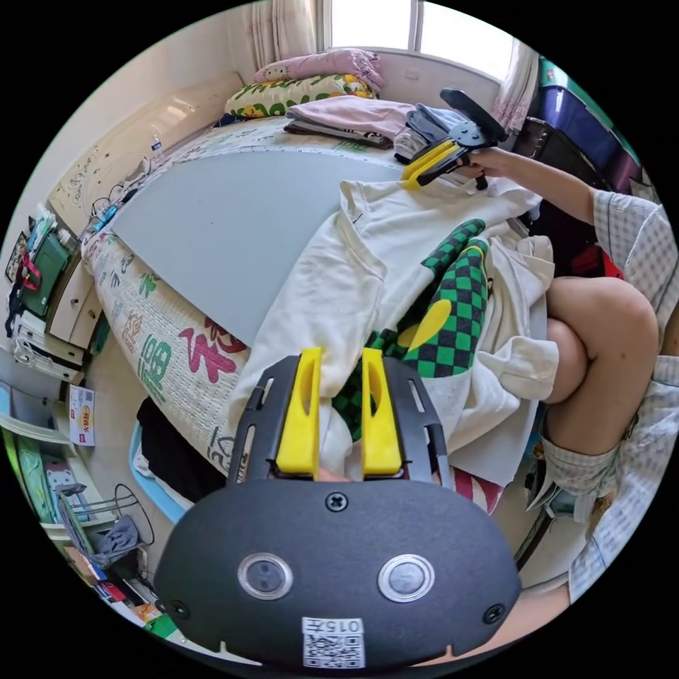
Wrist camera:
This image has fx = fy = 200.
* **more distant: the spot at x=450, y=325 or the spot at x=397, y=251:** the spot at x=397, y=251
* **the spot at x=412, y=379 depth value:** 9.5 centimeters
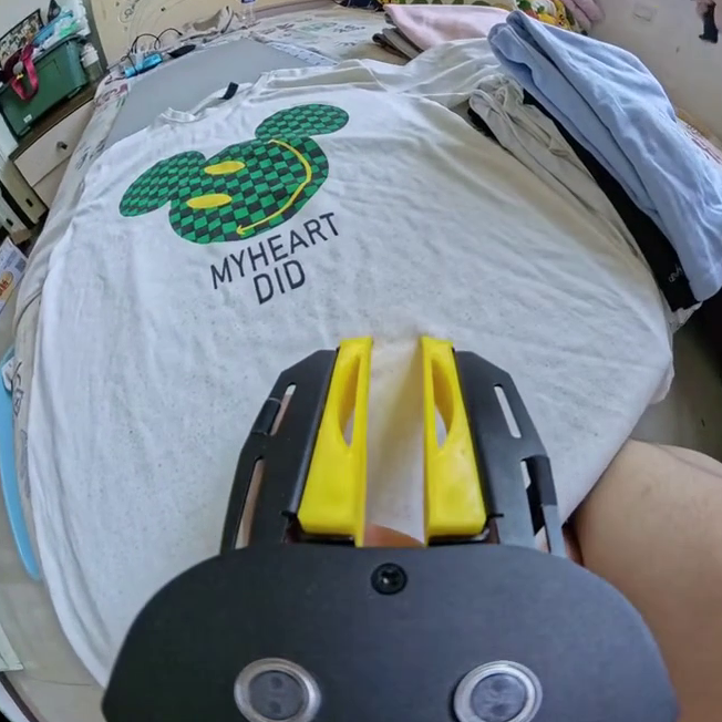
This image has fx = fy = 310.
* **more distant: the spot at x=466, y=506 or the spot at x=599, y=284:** the spot at x=599, y=284
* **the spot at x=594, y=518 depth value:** 13.4 centimeters
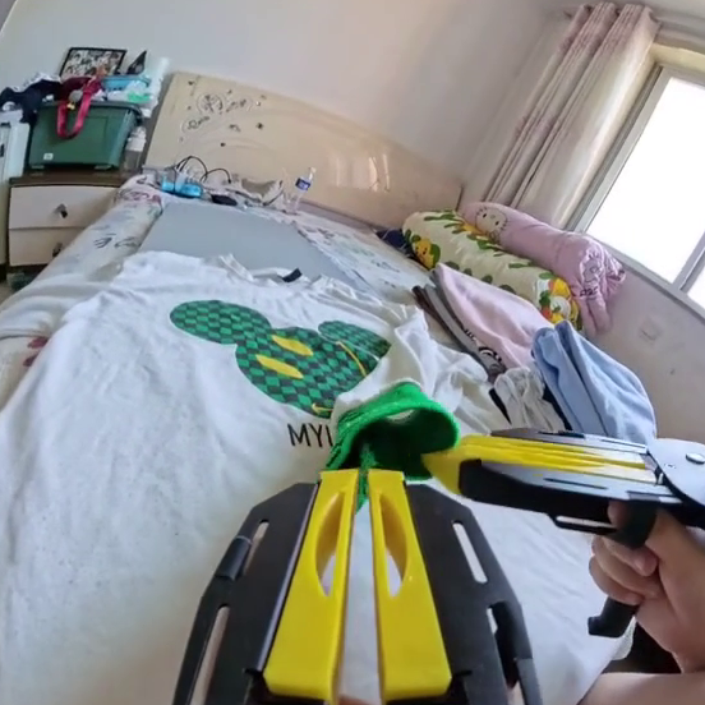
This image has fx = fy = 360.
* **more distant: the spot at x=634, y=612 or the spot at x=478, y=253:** the spot at x=478, y=253
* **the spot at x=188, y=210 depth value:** 112.0 centimeters
